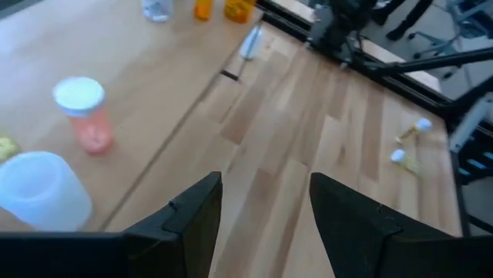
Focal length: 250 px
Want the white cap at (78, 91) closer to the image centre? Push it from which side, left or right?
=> left
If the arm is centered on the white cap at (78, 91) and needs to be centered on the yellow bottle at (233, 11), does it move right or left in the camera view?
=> right
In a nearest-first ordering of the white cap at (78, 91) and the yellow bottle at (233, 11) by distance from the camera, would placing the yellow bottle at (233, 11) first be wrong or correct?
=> wrong
